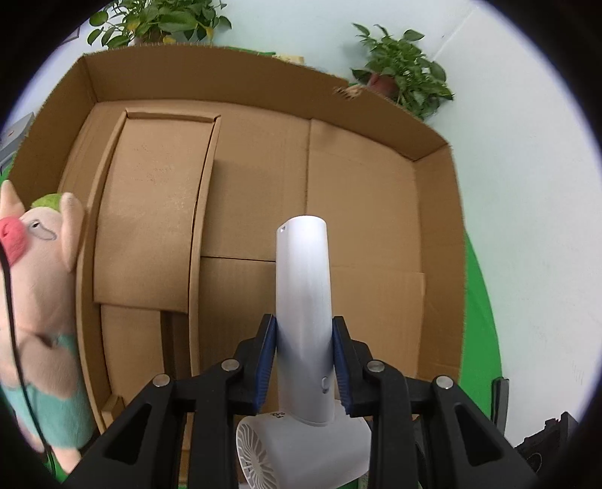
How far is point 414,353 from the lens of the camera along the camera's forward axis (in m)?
0.26

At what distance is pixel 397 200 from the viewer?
10.56 inches

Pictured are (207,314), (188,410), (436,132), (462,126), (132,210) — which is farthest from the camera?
(462,126)

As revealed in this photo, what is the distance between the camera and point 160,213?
12.0 cm

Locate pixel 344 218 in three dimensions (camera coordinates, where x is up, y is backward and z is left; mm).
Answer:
(42, -233, -42)

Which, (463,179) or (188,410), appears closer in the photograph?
(188,410)

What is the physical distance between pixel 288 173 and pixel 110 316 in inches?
7.72

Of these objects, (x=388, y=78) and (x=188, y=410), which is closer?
(x=188, y=410)

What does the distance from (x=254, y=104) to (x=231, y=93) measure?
31mm

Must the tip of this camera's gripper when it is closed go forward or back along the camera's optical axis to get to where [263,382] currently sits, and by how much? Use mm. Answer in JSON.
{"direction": "back", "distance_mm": 50}

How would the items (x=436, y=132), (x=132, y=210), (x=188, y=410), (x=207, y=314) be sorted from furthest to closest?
(x=436, y=132), (x=207, y=314), (x=132, y=210), (x=188, y=410)

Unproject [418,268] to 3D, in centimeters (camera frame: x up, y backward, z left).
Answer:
(-1.1, -27.1, -14.8)

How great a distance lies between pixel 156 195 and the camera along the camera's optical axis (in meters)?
0.12

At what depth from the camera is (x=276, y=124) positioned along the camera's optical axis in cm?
21.5

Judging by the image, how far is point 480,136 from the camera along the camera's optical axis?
1.602ft

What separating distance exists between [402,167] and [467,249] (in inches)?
15.34

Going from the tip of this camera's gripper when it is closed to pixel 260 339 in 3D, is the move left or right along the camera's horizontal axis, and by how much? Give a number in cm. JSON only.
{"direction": "left", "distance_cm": 1.9}

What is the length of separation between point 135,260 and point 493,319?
68.8 centimetres

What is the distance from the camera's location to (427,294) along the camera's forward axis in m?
0.26

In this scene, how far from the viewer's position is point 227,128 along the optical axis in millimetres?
194

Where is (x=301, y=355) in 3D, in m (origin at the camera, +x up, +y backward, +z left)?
(-0.044, -0.101, 0.001)

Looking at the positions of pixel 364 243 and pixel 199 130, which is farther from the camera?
pixel 364 243

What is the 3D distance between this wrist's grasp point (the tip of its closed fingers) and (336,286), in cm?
9.6

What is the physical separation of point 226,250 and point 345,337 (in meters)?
0.13

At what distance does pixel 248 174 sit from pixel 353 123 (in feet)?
0.49

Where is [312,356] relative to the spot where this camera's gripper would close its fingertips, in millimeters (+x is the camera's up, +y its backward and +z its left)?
(-10, 30, -4)

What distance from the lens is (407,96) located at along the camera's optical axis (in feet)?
2.01
